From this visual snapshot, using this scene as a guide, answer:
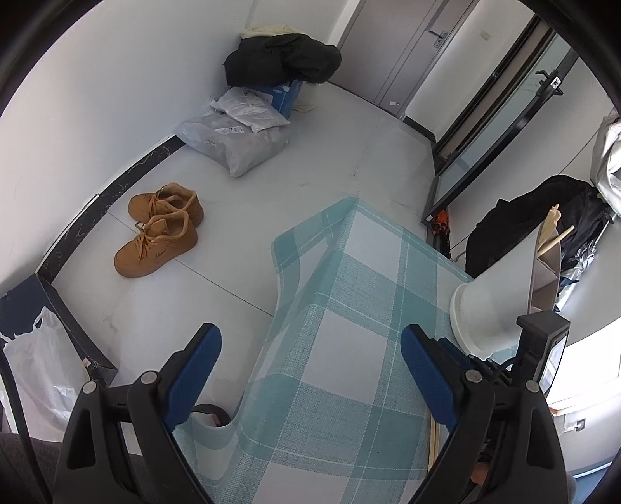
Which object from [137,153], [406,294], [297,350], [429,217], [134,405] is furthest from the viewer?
[429,217]

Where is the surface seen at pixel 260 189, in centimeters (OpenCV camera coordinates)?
(-18.4, -28.0, 84.6)

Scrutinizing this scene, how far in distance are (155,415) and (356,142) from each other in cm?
150.3

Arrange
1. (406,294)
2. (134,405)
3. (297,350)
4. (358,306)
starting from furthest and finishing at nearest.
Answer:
1. (406,294)
2. (358,306)
3. (297,350)
4. (134,405)

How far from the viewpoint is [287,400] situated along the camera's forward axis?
16.7 centimetres

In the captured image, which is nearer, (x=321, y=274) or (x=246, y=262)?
(x=321, y=274)

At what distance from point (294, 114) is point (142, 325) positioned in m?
1.329

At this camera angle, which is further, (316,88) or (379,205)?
(316,88)

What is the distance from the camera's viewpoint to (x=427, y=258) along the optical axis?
318 mm

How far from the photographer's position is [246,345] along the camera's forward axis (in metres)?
0.581

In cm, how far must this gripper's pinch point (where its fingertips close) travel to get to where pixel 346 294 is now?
11.3

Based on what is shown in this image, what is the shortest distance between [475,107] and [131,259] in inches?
93.20

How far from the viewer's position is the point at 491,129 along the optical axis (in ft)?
2.803

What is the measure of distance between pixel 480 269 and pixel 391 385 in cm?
49.6

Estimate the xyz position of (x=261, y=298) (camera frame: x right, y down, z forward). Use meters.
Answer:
(-0.136, 0.096, 0.656)

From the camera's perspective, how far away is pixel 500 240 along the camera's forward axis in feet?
1.553

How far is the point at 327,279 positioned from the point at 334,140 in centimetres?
122.0

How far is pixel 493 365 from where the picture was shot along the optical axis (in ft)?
0.634

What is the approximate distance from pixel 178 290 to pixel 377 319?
0.549 metres

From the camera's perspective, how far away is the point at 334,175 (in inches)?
41.03

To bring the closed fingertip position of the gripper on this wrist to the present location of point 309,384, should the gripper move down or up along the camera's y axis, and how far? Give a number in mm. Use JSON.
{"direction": "down", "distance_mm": 64}

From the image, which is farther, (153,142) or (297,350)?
(153,142)

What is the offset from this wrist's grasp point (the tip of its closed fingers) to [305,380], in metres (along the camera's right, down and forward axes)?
(-0.003, 0.061, 0.051)

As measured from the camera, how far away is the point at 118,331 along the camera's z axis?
1.519 feet

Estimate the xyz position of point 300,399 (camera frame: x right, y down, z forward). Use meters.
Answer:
(-0.008, 0.109, 0.171)

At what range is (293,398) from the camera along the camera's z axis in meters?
0.170

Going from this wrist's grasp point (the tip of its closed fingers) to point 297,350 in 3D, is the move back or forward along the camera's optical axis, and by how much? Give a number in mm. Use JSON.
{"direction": "forward", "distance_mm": 61}
